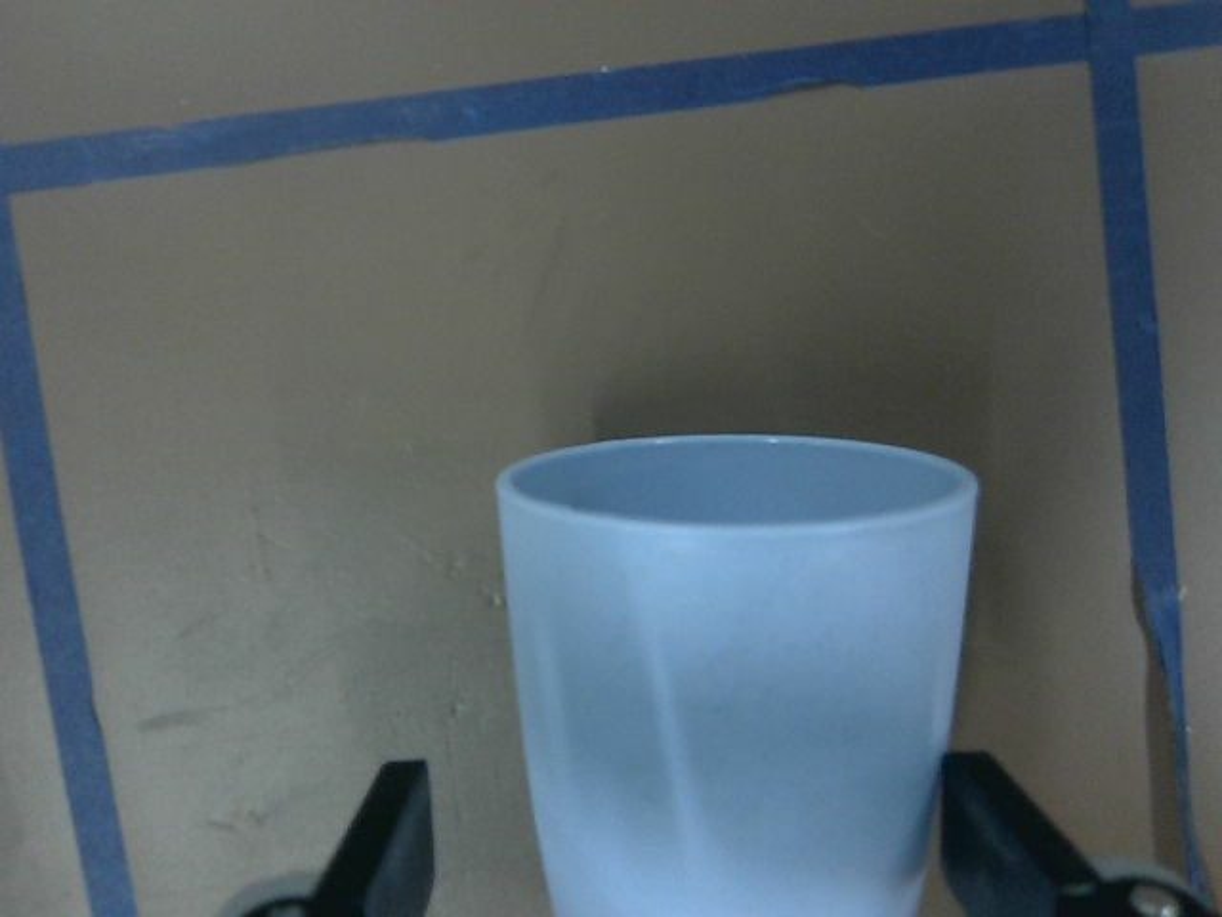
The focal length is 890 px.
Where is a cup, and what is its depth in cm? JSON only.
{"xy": [736, 606], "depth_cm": 12.5}
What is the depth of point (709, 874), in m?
0.136
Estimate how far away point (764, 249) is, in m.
0.189
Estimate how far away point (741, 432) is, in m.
0.194
